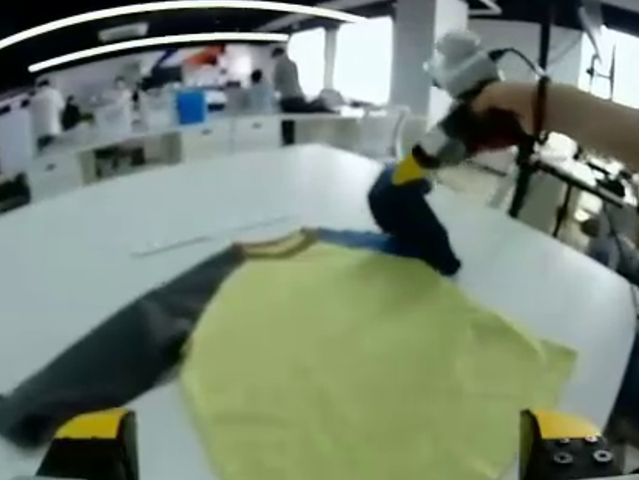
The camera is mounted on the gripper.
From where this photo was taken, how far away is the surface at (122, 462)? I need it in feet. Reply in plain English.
Looks like 0.2 ft.

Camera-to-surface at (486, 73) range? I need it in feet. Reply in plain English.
0.9 ft.

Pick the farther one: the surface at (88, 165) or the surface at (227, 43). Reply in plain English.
That's the surface at (227, 43).

